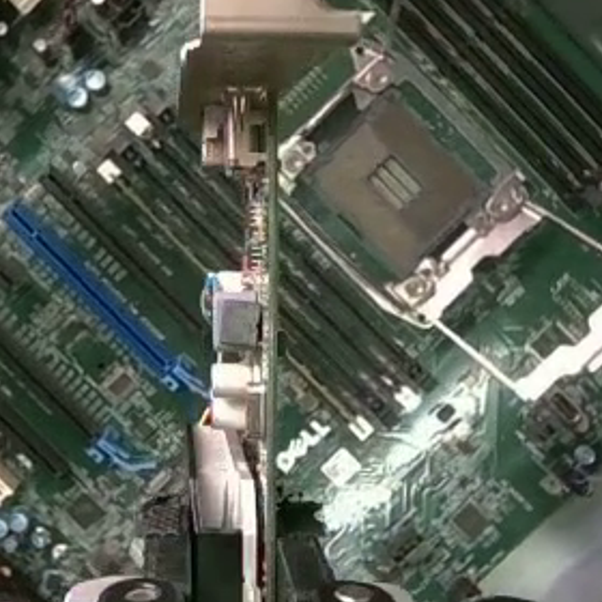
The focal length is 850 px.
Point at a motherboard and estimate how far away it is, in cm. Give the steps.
Position in the image: (5, 321)
Edges: (0, 23), (519, 541)
Span in the image = √((519 − 0)² + (541 − 23)²) = 733 px
Real span ≈ 29.7 cm
Depth = focal length × real span ÷ span in the image = 850 × 29.7 ÷ 733 = 34.4 cm
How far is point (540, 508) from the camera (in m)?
0.346
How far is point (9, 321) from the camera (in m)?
0.344
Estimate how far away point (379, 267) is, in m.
0.340
